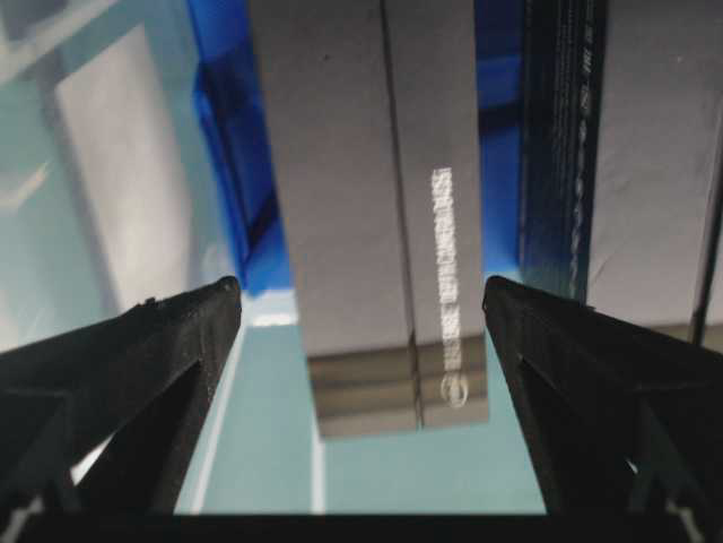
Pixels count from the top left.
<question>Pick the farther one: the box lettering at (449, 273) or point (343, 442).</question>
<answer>It would be point (343, 442).</answer>
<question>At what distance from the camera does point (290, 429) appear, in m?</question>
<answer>Maybe 0.241 metres.</answer>
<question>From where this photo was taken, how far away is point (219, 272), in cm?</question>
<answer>That's 25.9 centimetres.</answer>
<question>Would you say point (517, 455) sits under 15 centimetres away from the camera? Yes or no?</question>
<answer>No.</answer>
